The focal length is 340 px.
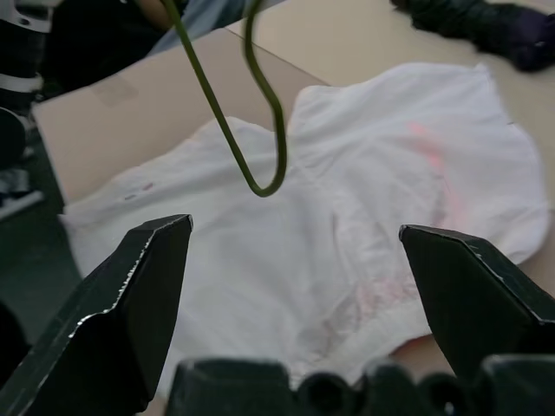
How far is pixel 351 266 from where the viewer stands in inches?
11.58

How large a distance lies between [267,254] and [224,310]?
0.210 ft

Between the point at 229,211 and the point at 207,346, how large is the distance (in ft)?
0.455

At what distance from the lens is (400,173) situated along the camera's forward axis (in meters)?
0.343

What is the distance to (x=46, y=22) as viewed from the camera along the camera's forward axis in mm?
275

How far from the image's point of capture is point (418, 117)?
39.0cm

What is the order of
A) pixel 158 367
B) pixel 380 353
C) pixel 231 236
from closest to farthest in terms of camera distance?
1. pixel 158 367
2. pixel 380 353
3. pixel 231 236

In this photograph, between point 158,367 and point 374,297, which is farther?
point 374,297

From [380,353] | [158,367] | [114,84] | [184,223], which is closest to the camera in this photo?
[158,367]

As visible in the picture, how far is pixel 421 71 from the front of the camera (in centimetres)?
43.7

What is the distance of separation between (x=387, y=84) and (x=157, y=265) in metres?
0.427

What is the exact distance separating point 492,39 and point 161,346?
563mm

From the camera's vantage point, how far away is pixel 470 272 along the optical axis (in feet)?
0.232

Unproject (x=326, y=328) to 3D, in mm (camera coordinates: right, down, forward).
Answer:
(41, 98, 267)

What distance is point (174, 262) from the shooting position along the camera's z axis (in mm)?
85

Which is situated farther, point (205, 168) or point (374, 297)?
point (205, 168)

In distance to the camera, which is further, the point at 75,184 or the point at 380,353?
the point at 75,184

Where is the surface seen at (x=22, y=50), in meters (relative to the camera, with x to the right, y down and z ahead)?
(-0.201, -0.122, 0.271)

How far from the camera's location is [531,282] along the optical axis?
2.49 inches

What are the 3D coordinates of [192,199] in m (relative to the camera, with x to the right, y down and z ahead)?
(-0.092, -0.004, 0.384)

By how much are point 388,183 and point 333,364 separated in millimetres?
178

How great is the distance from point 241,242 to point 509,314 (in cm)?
28.5

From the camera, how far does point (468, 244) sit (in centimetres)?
7.3
